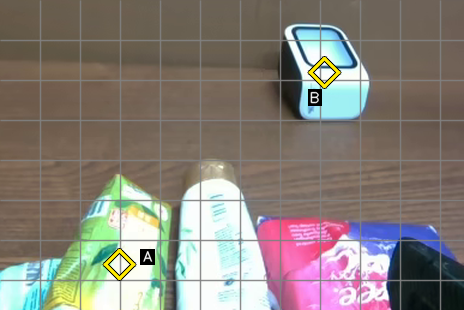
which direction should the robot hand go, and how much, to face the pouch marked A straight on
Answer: Move 3.5 centimetres to the left and 11.2 centimetres down.
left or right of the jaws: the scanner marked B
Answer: right
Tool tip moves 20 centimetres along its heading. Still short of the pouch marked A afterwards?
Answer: no
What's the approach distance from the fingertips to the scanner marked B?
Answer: Still 38.6 centimetres.
